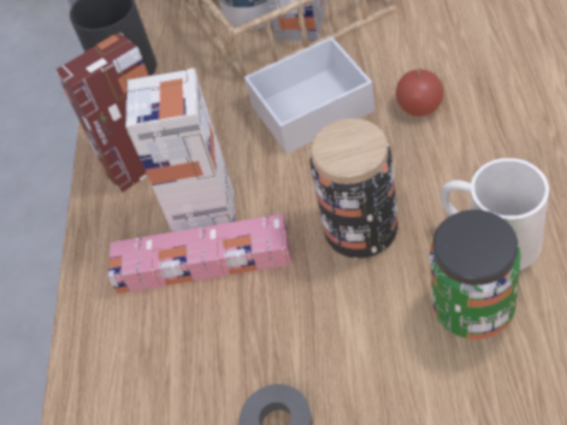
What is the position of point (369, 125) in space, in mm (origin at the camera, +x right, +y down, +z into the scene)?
(88, -90, 898)

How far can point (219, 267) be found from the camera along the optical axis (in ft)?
3.22

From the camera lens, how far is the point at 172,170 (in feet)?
3.04

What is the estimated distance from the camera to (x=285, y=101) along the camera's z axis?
1141 mm

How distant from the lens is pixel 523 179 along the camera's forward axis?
0.92 m

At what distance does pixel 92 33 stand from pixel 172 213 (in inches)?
11.45

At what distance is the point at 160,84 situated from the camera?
0.90 meters

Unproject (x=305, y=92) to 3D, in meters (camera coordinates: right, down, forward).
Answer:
(0.029, -0.157, 1.145)

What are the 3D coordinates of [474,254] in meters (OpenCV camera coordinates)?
(0.181, 0.040, 0.823)

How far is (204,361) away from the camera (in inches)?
36.83

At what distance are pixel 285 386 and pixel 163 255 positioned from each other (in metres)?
0.21

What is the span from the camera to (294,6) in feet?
3.68

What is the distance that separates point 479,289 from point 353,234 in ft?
0.55

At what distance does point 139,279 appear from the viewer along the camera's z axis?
0.99 meters

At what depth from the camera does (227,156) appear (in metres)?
1.10
